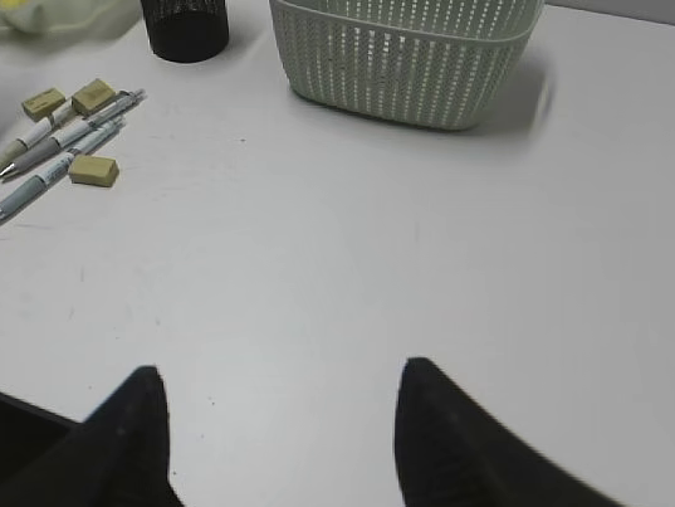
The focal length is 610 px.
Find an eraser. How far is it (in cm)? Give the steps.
Pixel: (89, 170)
Endpoints: (71, 167), (118, 174)
Size in pixels = sqrt((118 - 71)^2 + (174 - 167)^2) = 48 px
Actual size ≈ 3.6 cm
Depth = focal length * actual size / size in pixels = 610 * 3.6 / 48 = 45.8 cm
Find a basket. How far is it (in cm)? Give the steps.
Pixel: (428, 63)
Endpoints: (283, 64), (514, 64)
Size in pixels = 514 - 283 = 231 px
Actual size ≈ 18.3 cm
Depth = focal length * actual size / size in pixels = 610 * 18.3 / 231 = 48.3 cm
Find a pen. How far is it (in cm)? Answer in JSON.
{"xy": [42, 181], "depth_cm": 48.6}
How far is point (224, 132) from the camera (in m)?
0.523
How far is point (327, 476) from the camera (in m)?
0.343
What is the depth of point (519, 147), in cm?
49.8
